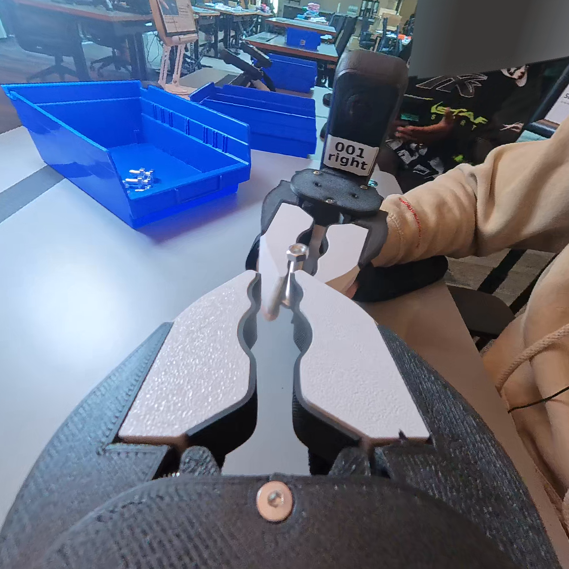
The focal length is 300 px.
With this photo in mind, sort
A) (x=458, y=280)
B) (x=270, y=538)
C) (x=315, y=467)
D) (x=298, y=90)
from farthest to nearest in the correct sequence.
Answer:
1. (x=458, y=280)
2. (x=298, y=90)
3. (x=315, y=467)
4. (x=270, y=538)

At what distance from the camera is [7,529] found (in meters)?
0.047

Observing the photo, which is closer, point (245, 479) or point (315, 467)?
point (245, 479)

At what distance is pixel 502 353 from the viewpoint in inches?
13.45

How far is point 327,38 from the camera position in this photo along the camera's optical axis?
332.6cm

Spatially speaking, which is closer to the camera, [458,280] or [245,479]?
[245,479]

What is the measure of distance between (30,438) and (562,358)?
40.6 cm

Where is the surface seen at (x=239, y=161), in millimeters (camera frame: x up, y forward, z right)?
(190, 475, -70)

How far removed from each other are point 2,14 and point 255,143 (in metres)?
6.364

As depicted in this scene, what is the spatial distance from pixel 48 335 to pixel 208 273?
0.524 ft

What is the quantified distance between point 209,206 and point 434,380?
17.37 inches

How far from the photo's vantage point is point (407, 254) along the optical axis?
1.201ft

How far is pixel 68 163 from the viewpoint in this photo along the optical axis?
0.415 meters

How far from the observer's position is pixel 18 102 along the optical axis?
41.0 cm

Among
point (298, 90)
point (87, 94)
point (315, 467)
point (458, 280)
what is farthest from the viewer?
point (458, 280)

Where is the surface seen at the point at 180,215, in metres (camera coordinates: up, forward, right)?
(0.099, 0.433, -0.150)

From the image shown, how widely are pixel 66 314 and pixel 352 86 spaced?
11.87 inches

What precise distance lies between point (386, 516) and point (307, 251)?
0.388 ft

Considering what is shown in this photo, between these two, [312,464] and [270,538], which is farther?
[312,464]

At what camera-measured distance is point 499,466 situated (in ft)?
0.192

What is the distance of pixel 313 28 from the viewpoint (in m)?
3.114

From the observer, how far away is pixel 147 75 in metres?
3.812

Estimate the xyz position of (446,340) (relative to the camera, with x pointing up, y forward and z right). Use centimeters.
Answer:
(-6.0, 32.5, 17.3)
